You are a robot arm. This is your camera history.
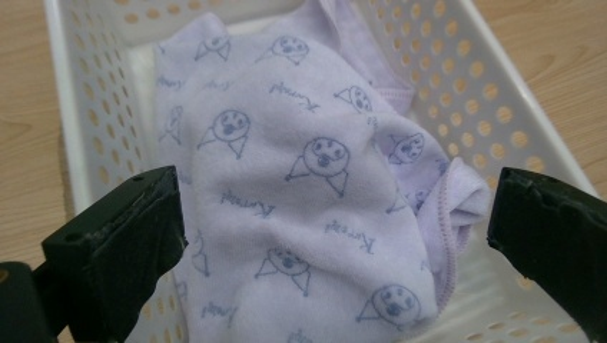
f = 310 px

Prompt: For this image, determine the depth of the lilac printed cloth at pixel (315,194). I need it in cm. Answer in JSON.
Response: {"answer_cm": 14.3}

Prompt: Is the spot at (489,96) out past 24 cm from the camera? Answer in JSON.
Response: {"answer": false}

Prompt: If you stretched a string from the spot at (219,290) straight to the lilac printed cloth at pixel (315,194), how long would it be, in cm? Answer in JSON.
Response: {"answer_cm": 6.7}

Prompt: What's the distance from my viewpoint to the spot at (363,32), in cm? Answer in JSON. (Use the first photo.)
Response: {"answer_cm": 25.5}

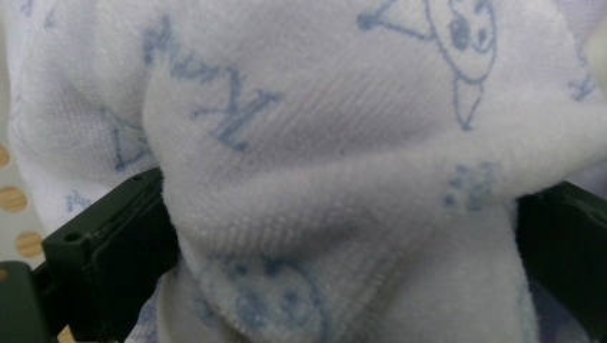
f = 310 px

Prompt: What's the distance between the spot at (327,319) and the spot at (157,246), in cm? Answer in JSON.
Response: {"answer_cm": 4.4}

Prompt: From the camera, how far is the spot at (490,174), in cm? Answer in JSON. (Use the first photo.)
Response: {"answer_cm": 18.4}

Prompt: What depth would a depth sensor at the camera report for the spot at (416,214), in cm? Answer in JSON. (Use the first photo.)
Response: {"answer_cm": 18.5}

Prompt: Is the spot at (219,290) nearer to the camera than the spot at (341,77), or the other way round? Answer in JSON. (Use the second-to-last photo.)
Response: {"answer": "spot at (219,290)"}

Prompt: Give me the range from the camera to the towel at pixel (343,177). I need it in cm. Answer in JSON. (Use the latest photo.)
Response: {"answer_cm": 5.8}

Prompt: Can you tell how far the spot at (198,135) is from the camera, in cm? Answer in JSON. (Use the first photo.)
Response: {"answer_cm": 16.2}

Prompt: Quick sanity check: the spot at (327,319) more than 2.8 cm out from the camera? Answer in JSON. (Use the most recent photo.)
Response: {"answer": true}

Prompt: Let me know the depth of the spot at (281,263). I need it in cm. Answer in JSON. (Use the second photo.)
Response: {"answer_cm": 6.4}

